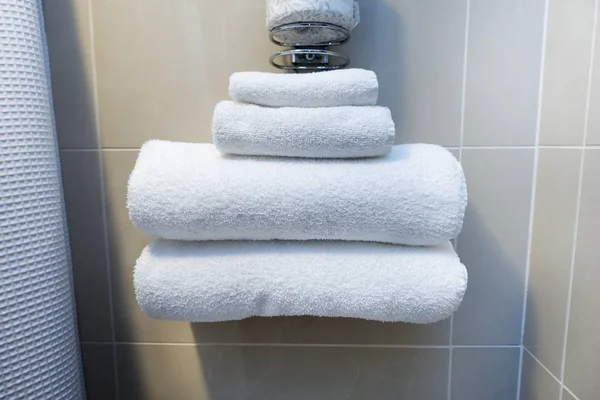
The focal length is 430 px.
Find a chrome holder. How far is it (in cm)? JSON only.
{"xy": [307, 48], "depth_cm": 49.3}
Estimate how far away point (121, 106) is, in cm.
53.3
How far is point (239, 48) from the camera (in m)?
0.521
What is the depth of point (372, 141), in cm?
42.2
